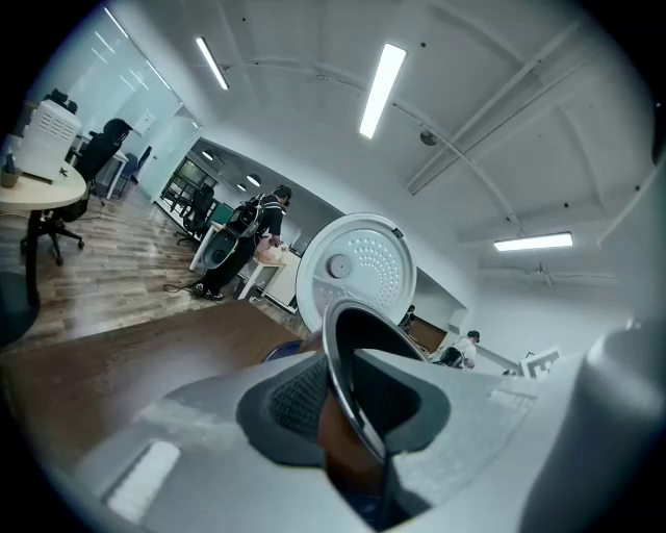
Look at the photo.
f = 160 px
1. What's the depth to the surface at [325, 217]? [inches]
209.1 in
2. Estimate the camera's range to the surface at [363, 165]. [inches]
108.1 in
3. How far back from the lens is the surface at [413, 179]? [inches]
98.2 in
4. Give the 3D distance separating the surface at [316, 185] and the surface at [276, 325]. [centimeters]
277.2 cm
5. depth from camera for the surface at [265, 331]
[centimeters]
57.2 cm
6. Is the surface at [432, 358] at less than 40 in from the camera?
no
